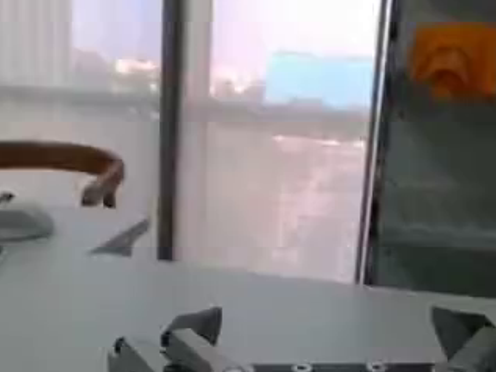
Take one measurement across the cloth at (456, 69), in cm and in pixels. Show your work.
True span ≈ 14.7 cm
Edges: (456, 24), (456, 97)
Span in pixels = 97 - 24 = 73 px
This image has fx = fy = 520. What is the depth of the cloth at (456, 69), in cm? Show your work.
Depth = focal length · true span / span in pixels = 520 · 14.7 / 73 = 104.7 cm
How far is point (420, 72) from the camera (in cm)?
105.6
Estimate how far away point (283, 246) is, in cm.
179.1
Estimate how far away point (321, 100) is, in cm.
168.9
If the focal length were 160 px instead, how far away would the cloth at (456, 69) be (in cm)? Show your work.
Depth = focal length · true span / span in pixels = 160 · 14.7 / 73 = 32.2 cm
